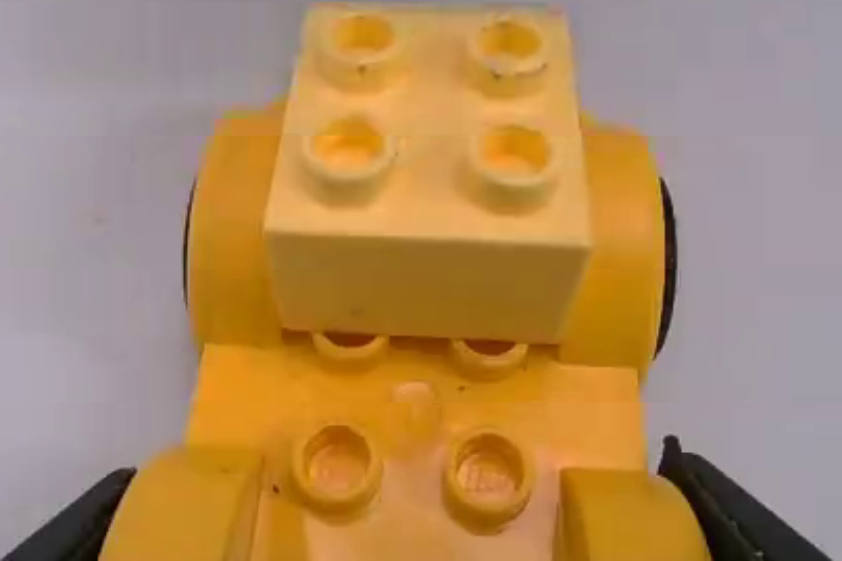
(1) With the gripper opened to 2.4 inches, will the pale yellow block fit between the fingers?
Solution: yes
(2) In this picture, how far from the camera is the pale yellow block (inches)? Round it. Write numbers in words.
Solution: three inches
